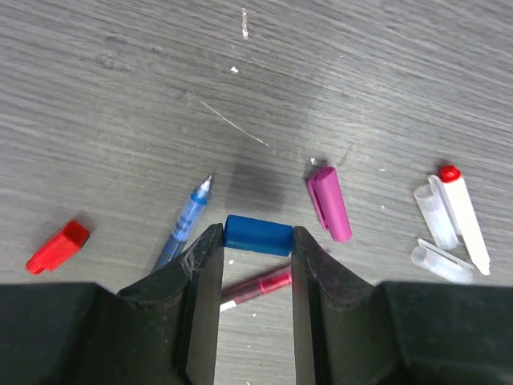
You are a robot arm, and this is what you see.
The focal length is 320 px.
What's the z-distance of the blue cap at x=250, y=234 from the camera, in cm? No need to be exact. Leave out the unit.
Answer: 14
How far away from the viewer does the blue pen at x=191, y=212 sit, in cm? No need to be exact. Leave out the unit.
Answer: 15
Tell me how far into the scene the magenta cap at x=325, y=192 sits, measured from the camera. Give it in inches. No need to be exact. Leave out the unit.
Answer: 6
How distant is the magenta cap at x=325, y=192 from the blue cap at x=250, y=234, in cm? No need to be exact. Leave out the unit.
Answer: 4
